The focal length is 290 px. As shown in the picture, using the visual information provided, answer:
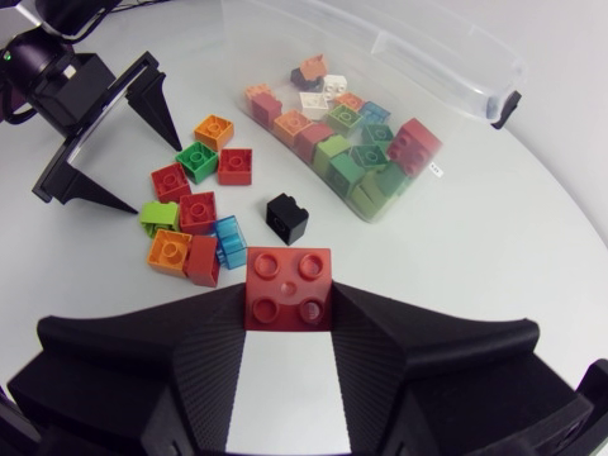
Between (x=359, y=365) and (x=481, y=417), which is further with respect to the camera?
(x=359, y=365)

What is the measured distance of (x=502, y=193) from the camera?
0.335 metres

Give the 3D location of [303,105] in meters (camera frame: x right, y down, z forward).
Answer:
(0.000, -0.107, 0.238)

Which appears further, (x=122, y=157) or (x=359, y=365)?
(x=122, y=157)

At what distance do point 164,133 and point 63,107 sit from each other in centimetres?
12.4

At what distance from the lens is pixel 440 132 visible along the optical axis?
15.2 cm

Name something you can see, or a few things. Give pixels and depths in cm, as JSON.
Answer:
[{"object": "red four-stud brick", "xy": [288, 285], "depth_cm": 9.7}]

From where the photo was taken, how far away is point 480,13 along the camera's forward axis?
1.101 feet

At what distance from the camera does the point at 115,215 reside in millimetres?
242

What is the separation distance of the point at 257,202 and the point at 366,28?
0.185 metres

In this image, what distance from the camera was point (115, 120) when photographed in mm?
306

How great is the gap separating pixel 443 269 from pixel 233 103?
1.046ft

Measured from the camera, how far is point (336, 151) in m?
0.246

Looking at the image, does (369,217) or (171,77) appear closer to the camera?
(369,217)

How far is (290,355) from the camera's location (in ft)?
0.683

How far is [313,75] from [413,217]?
0.176m

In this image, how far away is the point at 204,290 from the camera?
0.223 metres

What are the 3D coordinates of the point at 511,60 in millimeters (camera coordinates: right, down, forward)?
(204, -158, 189)
